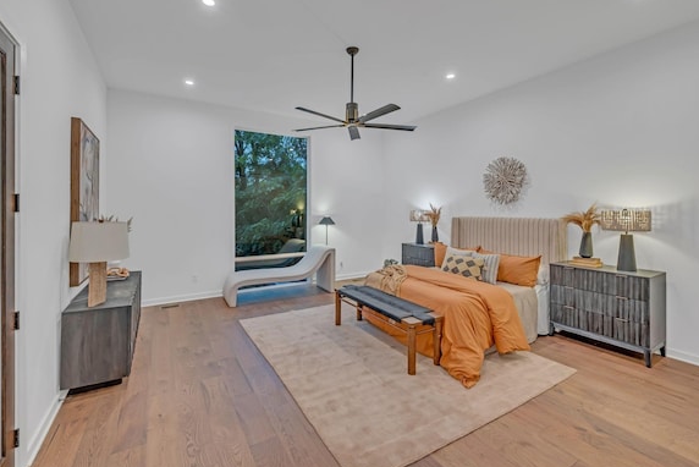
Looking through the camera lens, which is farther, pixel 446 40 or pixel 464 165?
pixel 464 165

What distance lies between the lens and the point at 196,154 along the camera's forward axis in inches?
204

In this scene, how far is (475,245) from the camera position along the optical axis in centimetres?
515

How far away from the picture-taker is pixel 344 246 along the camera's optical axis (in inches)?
267

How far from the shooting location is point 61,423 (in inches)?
87.3

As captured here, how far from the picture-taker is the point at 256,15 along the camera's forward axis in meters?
2.88

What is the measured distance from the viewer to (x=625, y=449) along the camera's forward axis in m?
2.05

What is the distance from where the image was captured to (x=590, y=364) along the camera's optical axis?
10.4ft

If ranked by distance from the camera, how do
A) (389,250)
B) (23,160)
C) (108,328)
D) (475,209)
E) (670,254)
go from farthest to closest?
(389,250) > (475,209) > (670,254) > (108,328) > (23,160)

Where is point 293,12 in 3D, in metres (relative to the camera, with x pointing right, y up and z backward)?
(-0.49, 1.95, -2.85)

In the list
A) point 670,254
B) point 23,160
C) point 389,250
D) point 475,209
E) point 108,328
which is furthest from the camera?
point 389,250

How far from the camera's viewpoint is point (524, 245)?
4.46 m

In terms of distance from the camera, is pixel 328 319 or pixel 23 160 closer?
pixel 23 160

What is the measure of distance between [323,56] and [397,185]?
3.55 metres

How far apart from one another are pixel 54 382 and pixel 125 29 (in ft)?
10.3

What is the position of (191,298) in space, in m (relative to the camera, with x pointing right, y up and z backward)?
(-2.52, -1.03, -5.20)

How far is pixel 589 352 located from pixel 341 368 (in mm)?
2552

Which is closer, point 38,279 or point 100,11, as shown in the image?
point 38,279

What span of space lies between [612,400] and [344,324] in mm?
2573

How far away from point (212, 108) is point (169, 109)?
635 millimetres

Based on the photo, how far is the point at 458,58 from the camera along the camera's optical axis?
12.4ft

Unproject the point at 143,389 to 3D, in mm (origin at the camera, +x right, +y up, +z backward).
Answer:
(-1670, -1259, -2662)

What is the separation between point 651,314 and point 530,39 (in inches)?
114
